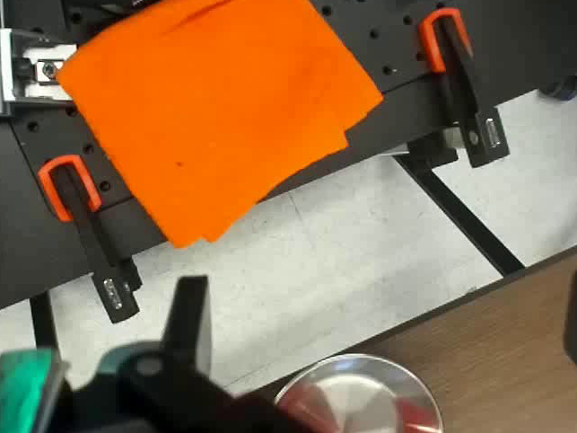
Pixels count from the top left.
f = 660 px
From the viewpoint of this photo, point (250, 172) is 17.0 in away.
Point (210, 52) and point (187, 173) sit about 3.2 in from each other.
The camera is separated from point (218, 302) by 47.6 in.
Along the camera's viewing axis, point (154, 74) is 16.6 in out.
Along the camera's viewing axis, point (187, 173) is 16.7 in out.
Looking at point (80, 138) and point (548, 89), the one further back is point (548, 89).
The estimated depth of point (210, 52) from the camera is 17.0 in.
